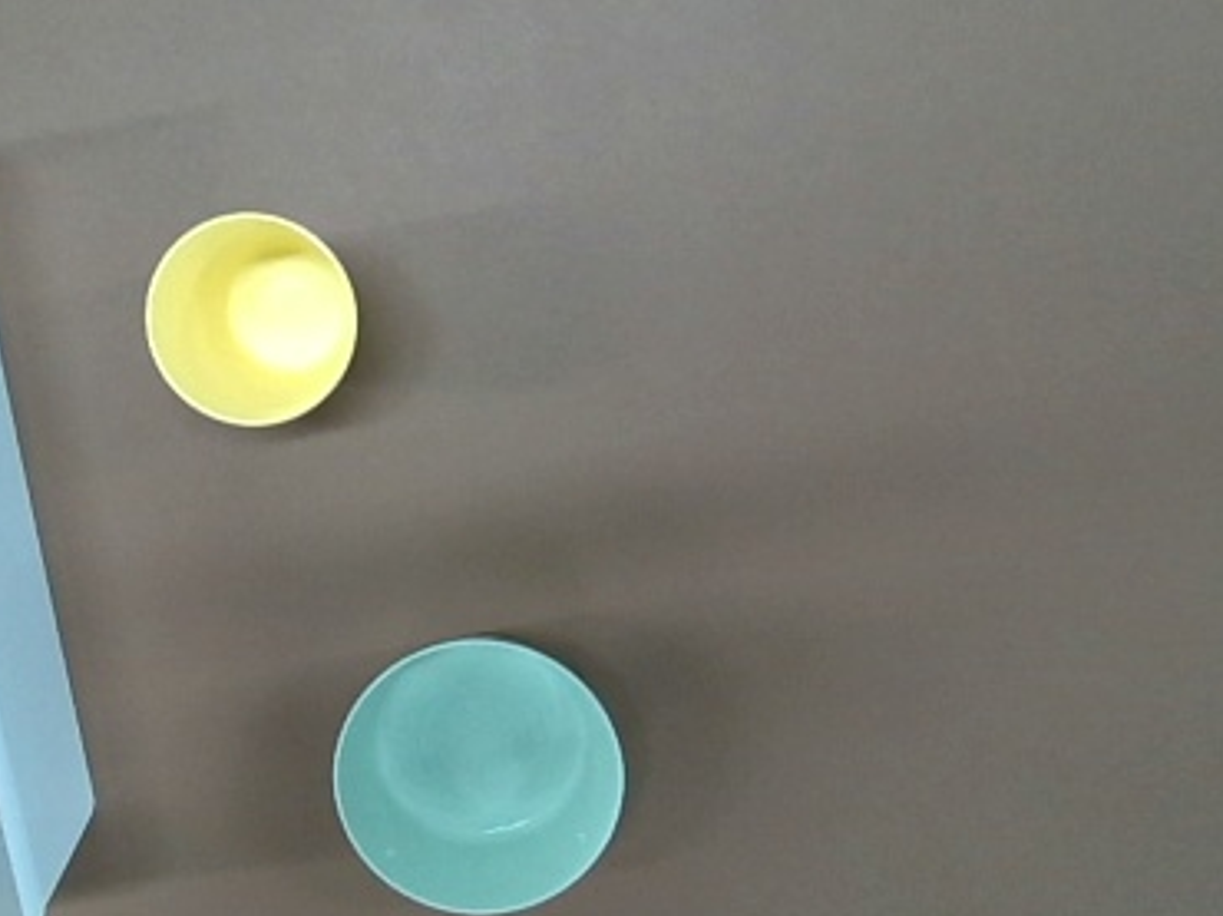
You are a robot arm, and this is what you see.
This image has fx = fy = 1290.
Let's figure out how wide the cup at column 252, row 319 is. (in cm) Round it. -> It's about 8 cm across.
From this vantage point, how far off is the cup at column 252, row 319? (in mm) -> The camera is 525 mm from the cup at column 252, row 319.
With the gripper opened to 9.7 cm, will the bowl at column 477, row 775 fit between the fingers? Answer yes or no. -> No
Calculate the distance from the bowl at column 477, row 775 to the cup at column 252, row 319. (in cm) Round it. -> Around 22 cm.
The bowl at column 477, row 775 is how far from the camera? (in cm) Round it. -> I'd estimate 55 cm.
